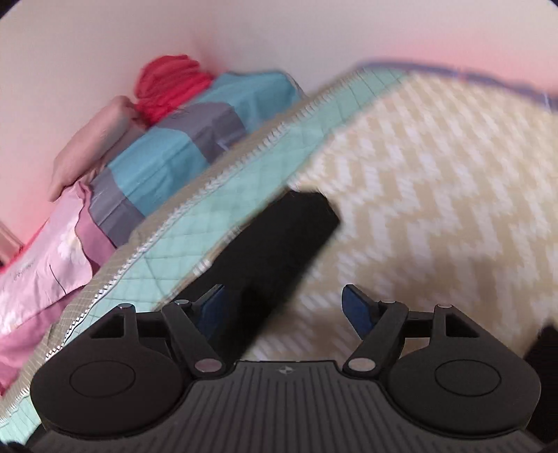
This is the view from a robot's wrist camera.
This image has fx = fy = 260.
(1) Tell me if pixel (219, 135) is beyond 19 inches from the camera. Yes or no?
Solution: yes
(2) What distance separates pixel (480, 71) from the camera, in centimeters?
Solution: ~33.2 centimeters
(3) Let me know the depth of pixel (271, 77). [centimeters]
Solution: ~77.1 centimeters
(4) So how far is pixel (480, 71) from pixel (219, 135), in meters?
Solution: ~0.689 meters
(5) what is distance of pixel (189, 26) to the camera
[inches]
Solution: ~36.4 inches
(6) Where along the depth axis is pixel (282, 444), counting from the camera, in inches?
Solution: ~1.3 inches
